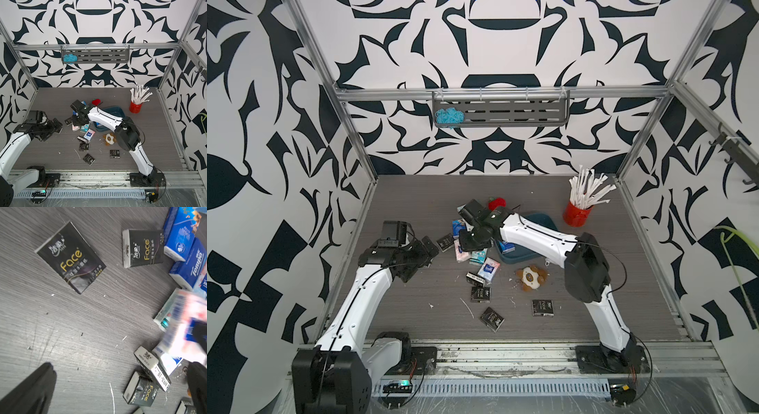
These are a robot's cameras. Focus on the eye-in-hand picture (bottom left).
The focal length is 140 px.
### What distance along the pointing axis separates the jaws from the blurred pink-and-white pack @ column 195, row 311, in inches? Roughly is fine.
Approx. 3 inches

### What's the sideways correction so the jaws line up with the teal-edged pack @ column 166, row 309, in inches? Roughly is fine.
Right by 3 inches

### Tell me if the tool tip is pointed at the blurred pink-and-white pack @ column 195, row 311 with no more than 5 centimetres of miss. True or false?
False

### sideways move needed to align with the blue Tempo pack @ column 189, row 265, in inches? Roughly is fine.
Right by 5 inches

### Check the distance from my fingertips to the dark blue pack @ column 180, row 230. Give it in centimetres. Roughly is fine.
Approx. 21 centimetres

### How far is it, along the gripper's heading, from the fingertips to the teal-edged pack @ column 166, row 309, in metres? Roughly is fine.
Approx. 0.15 metres

